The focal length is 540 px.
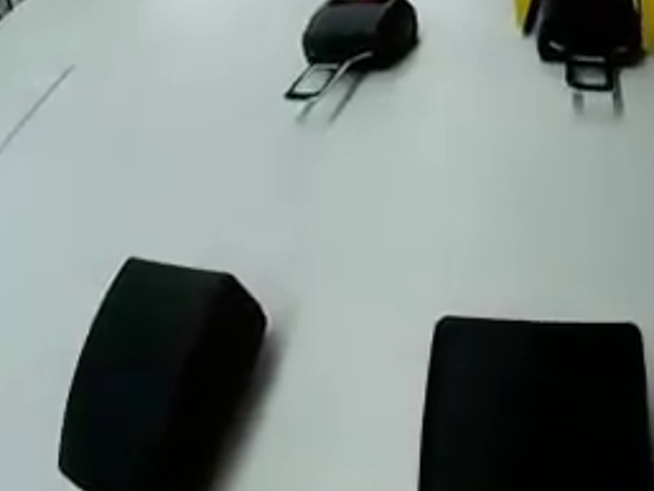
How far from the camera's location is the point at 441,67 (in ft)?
0.815

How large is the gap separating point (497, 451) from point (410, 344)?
6.1 cm

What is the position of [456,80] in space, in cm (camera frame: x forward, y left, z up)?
(23.8, -5.7, 7.8)

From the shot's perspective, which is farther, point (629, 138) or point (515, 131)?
point (515, 131)

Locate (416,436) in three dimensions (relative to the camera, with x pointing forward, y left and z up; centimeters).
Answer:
(13.6, -2.2, -5.1)

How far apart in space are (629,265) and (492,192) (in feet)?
0.186

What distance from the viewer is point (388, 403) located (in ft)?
0.477

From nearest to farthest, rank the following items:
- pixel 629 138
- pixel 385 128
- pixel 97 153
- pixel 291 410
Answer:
pixel 291 410 < pixel 629 138 < pixel 385 128 < pixel 97 153

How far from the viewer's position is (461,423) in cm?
10.1

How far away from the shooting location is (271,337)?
173 mm

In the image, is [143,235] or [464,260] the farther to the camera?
[143,235]

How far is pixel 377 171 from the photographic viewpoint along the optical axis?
0.209 m

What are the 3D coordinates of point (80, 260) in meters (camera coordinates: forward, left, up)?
(0.233, 0.118, -0.006)

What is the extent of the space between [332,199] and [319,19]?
11.4cm

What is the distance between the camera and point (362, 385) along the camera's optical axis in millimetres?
151

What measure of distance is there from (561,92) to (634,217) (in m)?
0.080

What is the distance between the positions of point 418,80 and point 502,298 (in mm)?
132

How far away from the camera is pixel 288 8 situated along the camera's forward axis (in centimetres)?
35.2

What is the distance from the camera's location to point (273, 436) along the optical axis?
0.491 ft

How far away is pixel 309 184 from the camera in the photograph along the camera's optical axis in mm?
216

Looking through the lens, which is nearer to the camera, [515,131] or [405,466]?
[405,466]

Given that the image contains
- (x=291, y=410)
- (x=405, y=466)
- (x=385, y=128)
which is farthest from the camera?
(x=385, y=128)

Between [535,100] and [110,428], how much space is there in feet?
0.666
